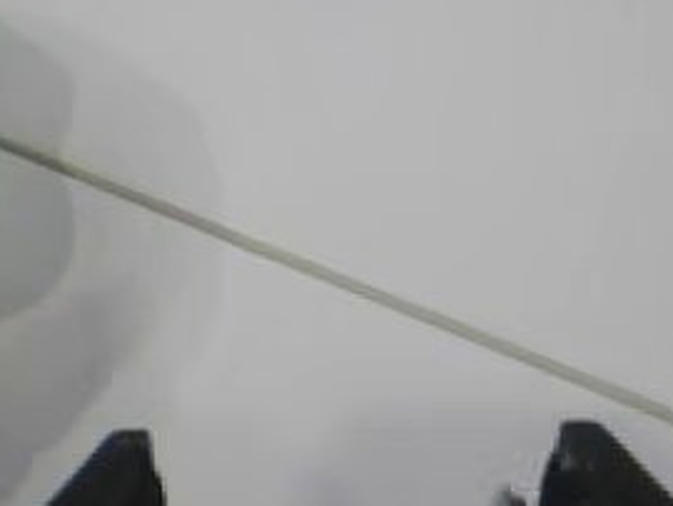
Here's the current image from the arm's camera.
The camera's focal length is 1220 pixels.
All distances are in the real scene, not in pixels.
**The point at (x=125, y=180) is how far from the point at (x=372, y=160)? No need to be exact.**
About 7 centimetres.

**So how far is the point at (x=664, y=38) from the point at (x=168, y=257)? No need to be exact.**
Somewhere around 18 centimetres.

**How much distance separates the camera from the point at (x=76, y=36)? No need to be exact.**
It's about 41 centimetres away.

